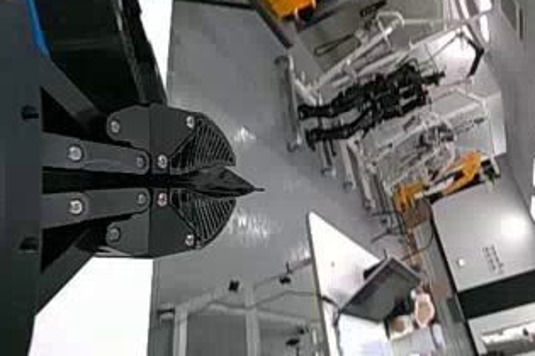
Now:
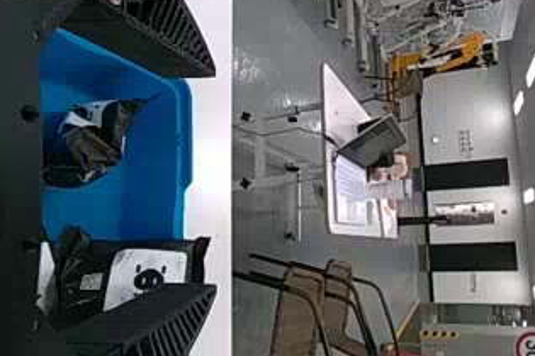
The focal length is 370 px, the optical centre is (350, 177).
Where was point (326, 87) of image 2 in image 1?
[316, 240]
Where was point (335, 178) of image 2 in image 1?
[341, 348]
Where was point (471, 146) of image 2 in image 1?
[500, 262]
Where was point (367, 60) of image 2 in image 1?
[372, 198]
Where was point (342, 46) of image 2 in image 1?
[343, 190]
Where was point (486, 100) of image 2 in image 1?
[501, 212]
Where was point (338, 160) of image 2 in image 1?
[342, 321]
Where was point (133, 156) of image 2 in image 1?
out of view
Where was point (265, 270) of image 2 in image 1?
out of view
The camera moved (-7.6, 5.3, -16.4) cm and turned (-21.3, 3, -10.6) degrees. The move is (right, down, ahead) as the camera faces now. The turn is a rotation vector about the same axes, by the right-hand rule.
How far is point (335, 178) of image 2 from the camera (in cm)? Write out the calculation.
Match in image 1: (341, 348)
Lens distortion: small
Without the rotation = (341, 348) rotated by (21.3, -3, 10.6) degrees = (307, 195)
Shift in x = 307 - 335 = -28 px
Pixels from centre = 307 - 350 = -43 px
Depth = (focal length × move right - pixels from centre × move ahead) / shift = (370 × (-7.6) - (-43) × (-16.4)) / (-28) = (-2812 - 705.2) / (-28) = -3517.2 / (-28) = 125.6 cm
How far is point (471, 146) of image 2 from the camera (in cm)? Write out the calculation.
Match in image 1: (500, 262)
Lens distortion: small
Without the rotation = (500, 262) rotated by (21.3, -3, 10.6) degrees = (469, 146)
Shift in x = 469 - 471 = -2 px, too small to triangulate
Depth ≈ 835.6 cm
